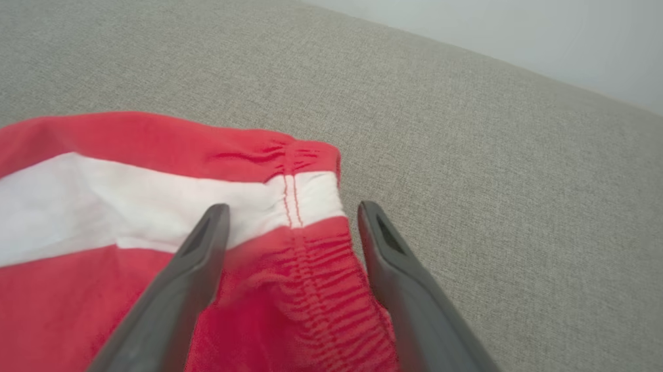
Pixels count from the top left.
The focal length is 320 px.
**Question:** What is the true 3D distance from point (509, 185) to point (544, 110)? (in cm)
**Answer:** My estimate is 10.9cm.

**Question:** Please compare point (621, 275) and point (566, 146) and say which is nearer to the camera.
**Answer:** Pretty sure it's point (621, 275).

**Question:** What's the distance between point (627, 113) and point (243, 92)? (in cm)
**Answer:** Best guess: 34.9cm.

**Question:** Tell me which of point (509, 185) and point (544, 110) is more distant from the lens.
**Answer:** Point (544, 110) is the farther one.

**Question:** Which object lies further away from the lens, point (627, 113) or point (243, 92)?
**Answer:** It would be point (627, 113).

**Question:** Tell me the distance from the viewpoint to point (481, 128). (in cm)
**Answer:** Roughly 25.8cm.

